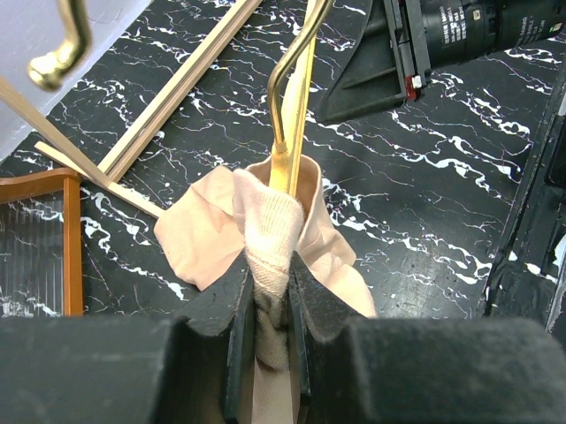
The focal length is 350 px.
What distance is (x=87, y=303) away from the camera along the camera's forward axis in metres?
0.449

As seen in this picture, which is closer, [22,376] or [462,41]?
[22,376]

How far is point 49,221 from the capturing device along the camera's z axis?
493mm

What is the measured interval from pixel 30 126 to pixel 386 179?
0.569 metres

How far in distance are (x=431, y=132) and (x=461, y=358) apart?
555 mm

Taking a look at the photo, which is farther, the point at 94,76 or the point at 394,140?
the point at 94,76

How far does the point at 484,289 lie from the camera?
0.436 m

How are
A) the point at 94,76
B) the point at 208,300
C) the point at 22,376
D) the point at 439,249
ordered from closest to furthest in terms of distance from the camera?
1. the point at 22,376
2. the point at 208,300
3. the point at 439,249
4. the point at 94,76

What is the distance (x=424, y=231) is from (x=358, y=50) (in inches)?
10.71

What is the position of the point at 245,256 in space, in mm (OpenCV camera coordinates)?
(-11, 16, 129)

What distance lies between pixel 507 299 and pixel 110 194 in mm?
556

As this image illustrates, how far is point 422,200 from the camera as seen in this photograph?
482 mm

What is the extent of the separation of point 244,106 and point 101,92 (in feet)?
0.811

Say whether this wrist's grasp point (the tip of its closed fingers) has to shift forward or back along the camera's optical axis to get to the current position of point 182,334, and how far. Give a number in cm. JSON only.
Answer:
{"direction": "back", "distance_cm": 11.0}

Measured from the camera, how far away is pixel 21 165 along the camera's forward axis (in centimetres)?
53.3

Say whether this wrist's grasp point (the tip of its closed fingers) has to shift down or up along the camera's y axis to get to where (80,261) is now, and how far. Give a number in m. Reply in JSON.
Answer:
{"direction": "down", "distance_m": 0.044}

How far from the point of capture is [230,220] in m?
0.449

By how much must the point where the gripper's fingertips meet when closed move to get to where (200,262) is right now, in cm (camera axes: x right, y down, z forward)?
(-9.3, 4.2, 28.4)

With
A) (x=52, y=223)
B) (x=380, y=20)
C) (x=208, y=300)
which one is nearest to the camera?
(x=208, y=300)

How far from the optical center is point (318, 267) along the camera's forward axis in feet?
0.656

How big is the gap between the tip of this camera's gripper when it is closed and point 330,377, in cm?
10.2

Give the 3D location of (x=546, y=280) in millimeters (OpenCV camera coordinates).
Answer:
(343, 84, 436)

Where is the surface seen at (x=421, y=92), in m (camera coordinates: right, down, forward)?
(0.125, -0.105, 0.296)

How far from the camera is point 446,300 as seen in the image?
1.416ft

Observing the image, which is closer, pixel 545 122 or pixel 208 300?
pixel 208 300

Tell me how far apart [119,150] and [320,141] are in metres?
0.289

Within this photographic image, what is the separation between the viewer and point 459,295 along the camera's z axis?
17.05 inches
